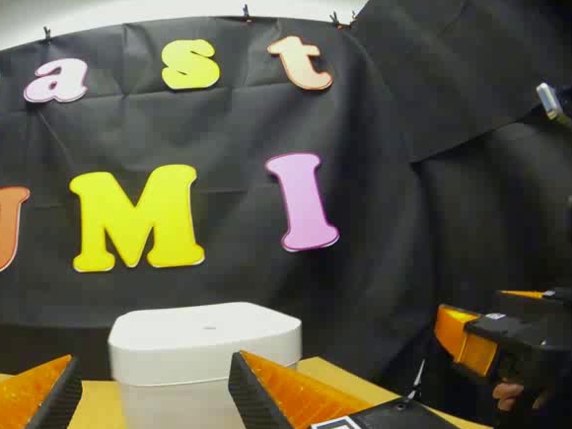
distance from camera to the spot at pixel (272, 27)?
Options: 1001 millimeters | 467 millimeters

1001 millimeters

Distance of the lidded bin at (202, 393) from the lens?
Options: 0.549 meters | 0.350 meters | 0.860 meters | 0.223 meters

0.223 meters

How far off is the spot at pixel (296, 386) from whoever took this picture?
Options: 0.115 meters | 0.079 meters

0.115 meters

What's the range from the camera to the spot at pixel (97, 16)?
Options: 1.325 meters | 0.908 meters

0.908 meters

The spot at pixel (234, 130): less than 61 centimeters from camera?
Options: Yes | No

No

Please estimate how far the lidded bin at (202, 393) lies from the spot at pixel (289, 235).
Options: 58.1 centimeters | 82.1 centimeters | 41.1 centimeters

58.1 centimeters

